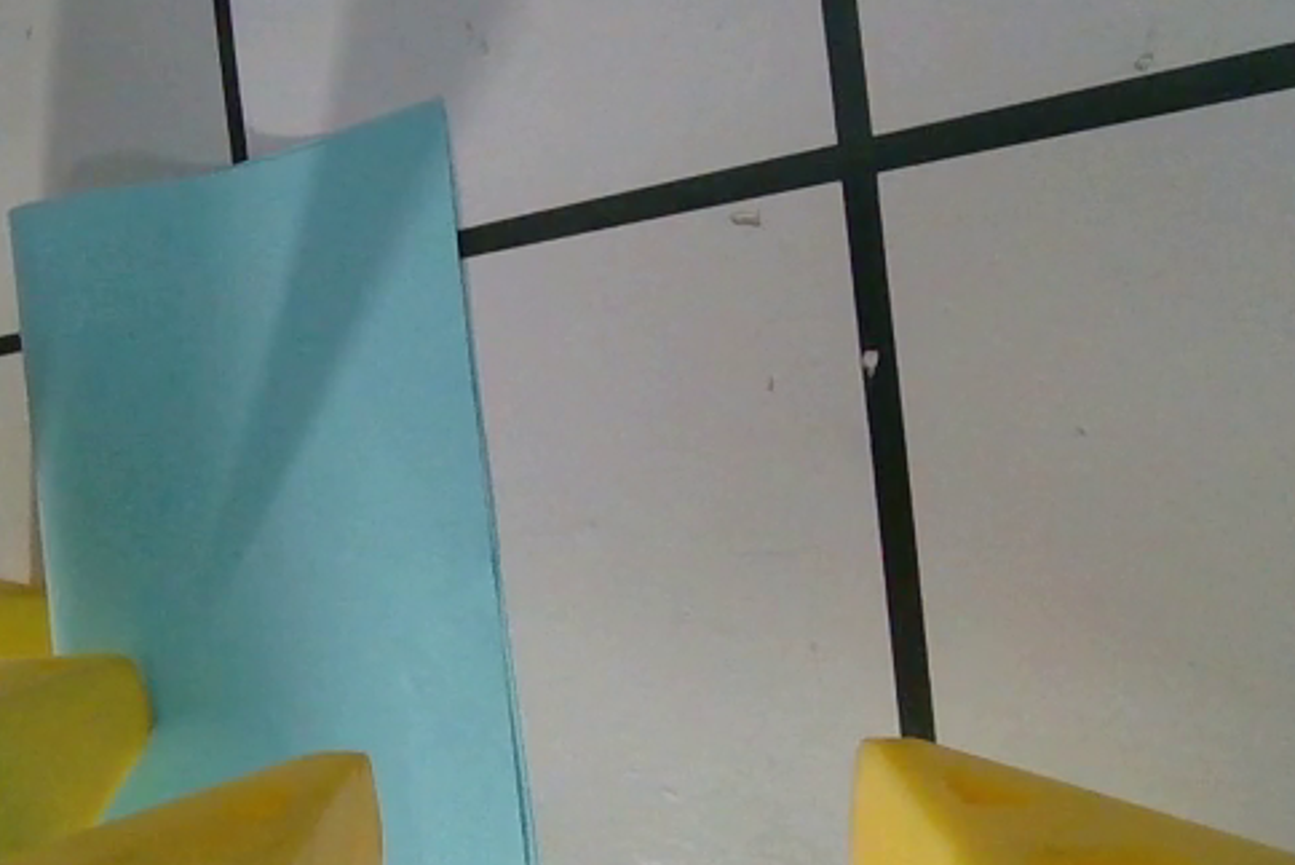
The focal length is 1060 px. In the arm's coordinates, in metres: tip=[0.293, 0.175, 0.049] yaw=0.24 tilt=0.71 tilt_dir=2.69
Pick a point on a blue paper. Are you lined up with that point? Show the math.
Blue paper: pixel (268, 528)
Where the gripper would land if it went straight down: (787, 690)
Gap right in the picture: about -0.089 m
Gap up in the picture: about 0.014 m
Picture right, in the arm's axes = (cos(yaw), sin(yaw)) = (cos(0.24), sin(0.24)) = (0.971, 0.238)
Picture up, in the arm's axes = (-sin(yaw), cos(yaw)) = (-0.238, 0.971)
Move = gap right * picture right + gap up * picture up = -0.089 * (0.971, 0.238) + 0.014 * (-0.238, 0.971) = (-0.090, -0.008) m
Goal = tip + move = (0.293, 0.175) + (-0.090, -0.008) = (0.203, 0.167) m
Length of the move = sqrt((-0.090)^2 + (-0.008)^2) = 0.090 m
Lined up (within 0.02 m)? 0.090 >= 0.02, so no
